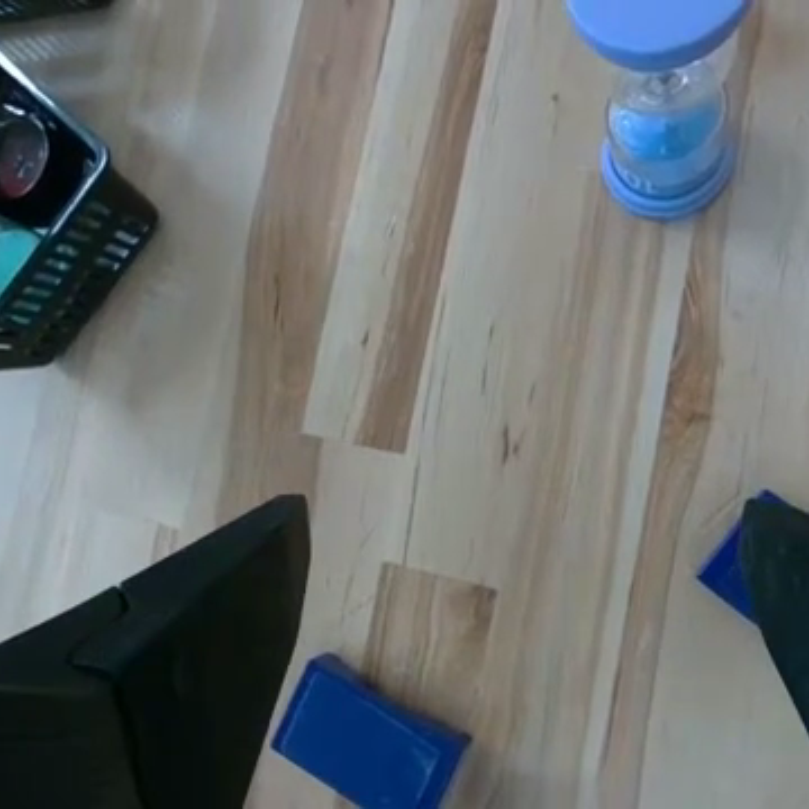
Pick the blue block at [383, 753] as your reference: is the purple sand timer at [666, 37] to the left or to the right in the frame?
Right
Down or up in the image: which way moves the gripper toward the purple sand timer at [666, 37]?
Up
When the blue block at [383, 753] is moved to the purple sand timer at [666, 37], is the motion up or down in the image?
Up
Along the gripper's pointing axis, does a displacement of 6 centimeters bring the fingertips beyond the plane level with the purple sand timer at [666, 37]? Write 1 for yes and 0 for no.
0
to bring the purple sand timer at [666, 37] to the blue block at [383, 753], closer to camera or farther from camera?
Farther
